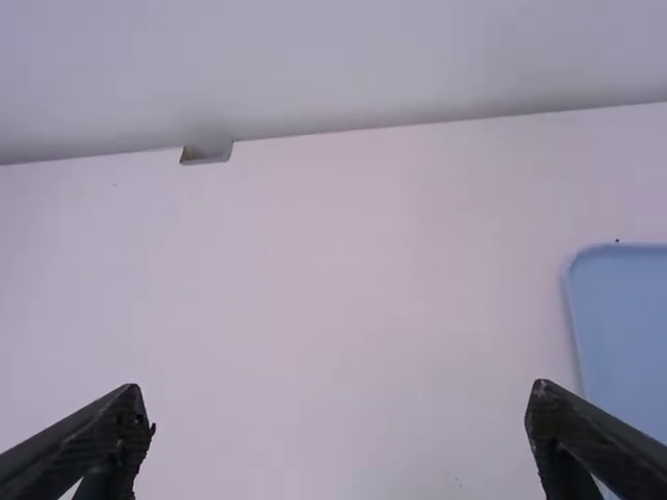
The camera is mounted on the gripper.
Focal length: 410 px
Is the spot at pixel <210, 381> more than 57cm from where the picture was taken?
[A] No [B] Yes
A
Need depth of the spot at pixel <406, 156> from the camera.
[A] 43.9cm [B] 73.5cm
A
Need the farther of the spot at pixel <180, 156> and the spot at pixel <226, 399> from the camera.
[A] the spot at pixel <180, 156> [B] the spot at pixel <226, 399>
A
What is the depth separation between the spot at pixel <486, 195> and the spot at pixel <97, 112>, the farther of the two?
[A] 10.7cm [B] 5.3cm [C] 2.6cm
A
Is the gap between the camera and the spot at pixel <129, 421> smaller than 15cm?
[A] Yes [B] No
A
